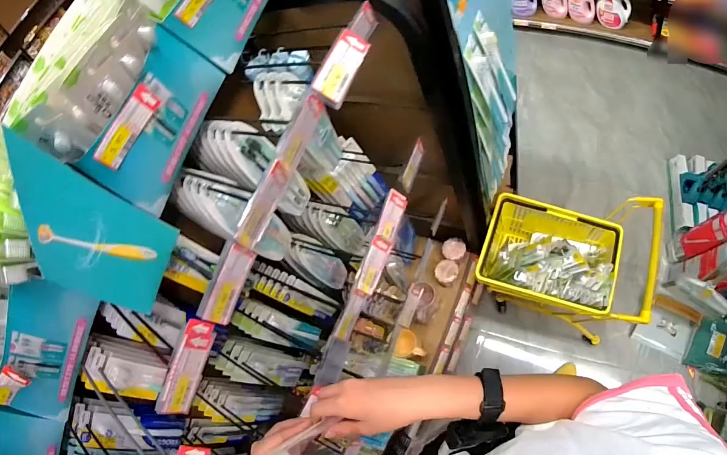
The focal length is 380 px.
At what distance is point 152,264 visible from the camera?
0.368m

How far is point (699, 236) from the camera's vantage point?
1087 millimetres

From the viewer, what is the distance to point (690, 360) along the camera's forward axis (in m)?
1.099

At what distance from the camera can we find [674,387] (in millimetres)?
250

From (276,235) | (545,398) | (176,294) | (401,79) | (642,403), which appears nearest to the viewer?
(642,403)

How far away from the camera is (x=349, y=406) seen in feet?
1.189

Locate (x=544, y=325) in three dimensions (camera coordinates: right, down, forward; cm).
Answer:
(75.3, 42.5, 141.2)

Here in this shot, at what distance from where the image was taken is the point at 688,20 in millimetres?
1432

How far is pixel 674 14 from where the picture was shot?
144.9 centimetres

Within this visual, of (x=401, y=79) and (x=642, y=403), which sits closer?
(x=642, y=403)

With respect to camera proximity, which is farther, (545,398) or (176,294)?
(176,294)

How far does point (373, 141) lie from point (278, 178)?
0.679 metres

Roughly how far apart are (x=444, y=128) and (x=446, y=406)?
1.622ft

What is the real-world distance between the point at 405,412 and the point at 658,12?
8.774ft

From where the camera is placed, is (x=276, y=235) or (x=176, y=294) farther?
(x=276, y=235)

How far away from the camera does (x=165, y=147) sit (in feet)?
1.349

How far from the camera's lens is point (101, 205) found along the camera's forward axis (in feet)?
1.014

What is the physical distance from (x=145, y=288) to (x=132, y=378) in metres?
0.222

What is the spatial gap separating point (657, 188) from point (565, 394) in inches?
74.96

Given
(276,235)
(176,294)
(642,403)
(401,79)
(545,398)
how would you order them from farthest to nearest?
(401,79), (276,235), (176,294), (545,398), (642,403)

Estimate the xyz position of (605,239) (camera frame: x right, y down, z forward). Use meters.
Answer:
(0.782, 0.051, 1.032)

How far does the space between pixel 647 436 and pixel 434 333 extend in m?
1.011

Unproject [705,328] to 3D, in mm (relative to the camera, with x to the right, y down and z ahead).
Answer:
(1520, 499, 1107)
